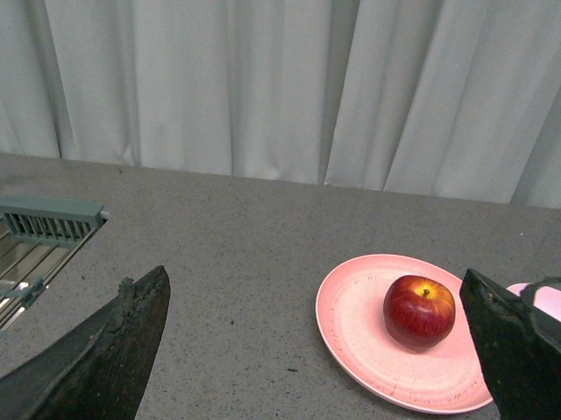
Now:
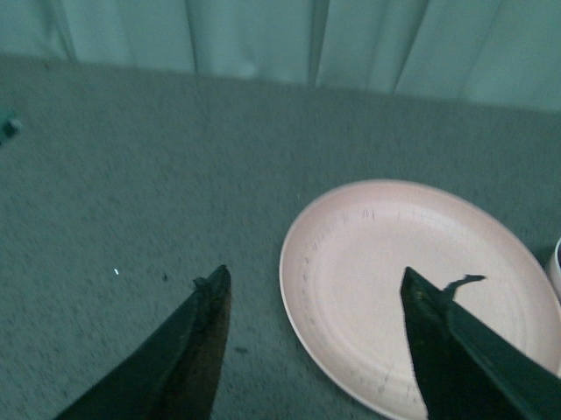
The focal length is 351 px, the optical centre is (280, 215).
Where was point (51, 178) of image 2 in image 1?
[138, 253]
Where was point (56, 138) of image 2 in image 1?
[136, 224]
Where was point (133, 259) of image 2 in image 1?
[208, 310]
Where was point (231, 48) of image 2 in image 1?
[261, 159]
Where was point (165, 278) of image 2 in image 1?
[232, 323]
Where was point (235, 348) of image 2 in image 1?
[288, 369]
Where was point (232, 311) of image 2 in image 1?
[283, 344]
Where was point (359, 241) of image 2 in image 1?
[367, 297]
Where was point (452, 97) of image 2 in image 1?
[427, 193]
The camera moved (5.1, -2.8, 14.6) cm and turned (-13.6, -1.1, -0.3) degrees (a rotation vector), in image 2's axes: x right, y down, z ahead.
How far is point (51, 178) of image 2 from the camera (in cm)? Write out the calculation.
Match in image 1: (138, 253)
Lens distortion: small
With the camera's turn undone = (138, 253) rotated by (13.6, 1.1, 0.3) degrees = (145, 169)
Parallax in x = 145 - 51 = 94 px
Pixels from centre = 145 - 280 = -135 px
Depth = (focal length * move right - pixels from centre * move ahead) / parallax = (351 * 5.1 - (-135) * 14.6) / 94 = (1790.1 - (-1971)) / 94 = 3761.1 / 94 = 40.0 cm
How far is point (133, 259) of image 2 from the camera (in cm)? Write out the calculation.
Match in image 1: (208, 310)
Lens distortion: small
With the camera's turn undone = (208, 310) rotated by (13.6, 1.1, 0.3) degrees = (217, 224)
Parallax in x = 217 - 133 = 84 px
Pixels from centre = 217 - 280 = -63 px
Depth = (focal length * move right - pixels from centre * move ahead) / parallax = (351 * 5.1 - (-63) * 14.6) / 84 = (1790.1 - (-919.8)) / 84 = 2709.9 / 84 = 32.3 cm
